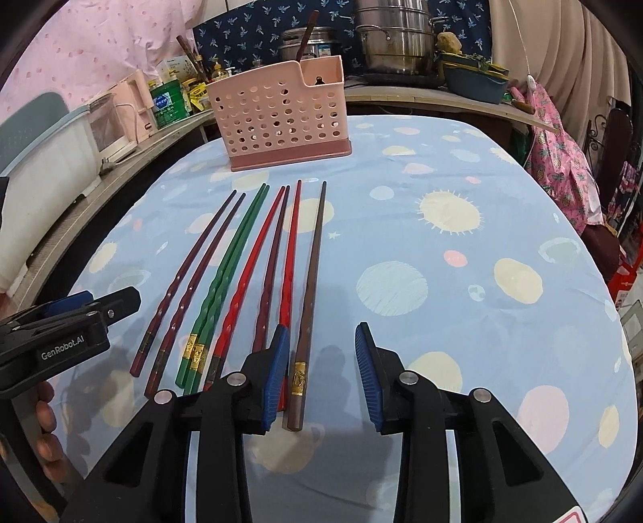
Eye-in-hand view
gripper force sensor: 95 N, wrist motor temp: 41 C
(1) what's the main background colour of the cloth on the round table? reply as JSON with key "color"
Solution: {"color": "light blue"}
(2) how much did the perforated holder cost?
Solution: Can't tell its price from a photo.
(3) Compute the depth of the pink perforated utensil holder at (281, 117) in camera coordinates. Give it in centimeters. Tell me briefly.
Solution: 28.1 centimeters.
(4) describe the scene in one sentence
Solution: Several red, green and brown chopsticks lie on a round table with a light blue patterned cloth, in front of a pink perforated holder, with black gripper jaws in the foreground and pots and kitchen items behind.
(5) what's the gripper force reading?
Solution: 95 N
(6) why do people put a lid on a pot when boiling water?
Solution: It traps heat so the water boils faster.
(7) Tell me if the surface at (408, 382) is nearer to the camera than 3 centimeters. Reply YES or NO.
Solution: NO
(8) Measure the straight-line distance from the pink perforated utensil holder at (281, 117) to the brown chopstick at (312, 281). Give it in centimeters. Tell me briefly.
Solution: Roughly 23.8 centimeters in a straight line.
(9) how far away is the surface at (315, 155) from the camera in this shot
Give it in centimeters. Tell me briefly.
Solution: About 32.4 centimeters.
